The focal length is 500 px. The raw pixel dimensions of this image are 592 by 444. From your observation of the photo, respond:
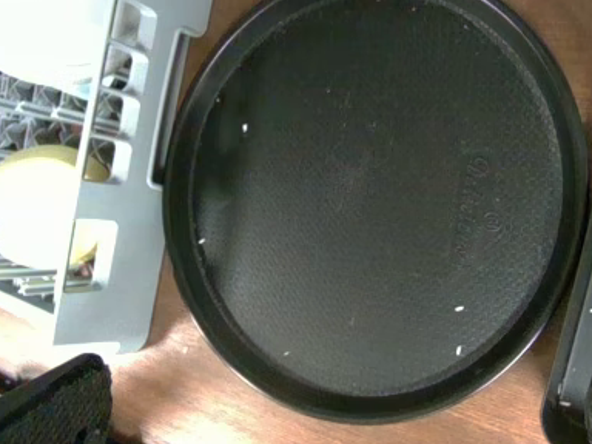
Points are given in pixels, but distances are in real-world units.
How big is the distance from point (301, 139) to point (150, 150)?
0.143m

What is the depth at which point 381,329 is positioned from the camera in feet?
1.294

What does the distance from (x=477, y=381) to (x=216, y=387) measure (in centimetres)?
24.3

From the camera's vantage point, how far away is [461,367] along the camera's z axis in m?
0.358

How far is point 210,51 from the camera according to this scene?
0.464 meters

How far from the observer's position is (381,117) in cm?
39.8

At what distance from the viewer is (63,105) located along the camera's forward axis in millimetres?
577

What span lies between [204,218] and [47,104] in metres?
0.260

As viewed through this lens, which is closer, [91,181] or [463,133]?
[463,133]

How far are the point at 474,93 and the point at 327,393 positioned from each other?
0.266m

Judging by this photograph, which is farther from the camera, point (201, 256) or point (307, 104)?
point (201, 256)

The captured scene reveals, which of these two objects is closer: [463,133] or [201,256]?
[463,133]

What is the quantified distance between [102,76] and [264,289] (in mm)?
224

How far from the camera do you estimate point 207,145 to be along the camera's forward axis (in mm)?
488

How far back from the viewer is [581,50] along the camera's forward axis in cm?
32.7

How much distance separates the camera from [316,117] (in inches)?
16.90

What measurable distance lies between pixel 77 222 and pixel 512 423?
0.379 meters

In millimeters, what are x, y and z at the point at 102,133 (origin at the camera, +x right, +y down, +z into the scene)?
(-163, -76, 439)

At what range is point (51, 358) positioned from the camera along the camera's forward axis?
598 millimetres

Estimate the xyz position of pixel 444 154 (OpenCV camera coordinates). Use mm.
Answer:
(114, -51, 372)

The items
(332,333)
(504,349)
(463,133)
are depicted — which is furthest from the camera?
(332,333)

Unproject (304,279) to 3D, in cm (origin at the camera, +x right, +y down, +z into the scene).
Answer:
(0.8, 4.9, 43.1)

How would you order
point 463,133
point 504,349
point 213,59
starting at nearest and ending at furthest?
point 504,349 → point 463,133 → point 213,59
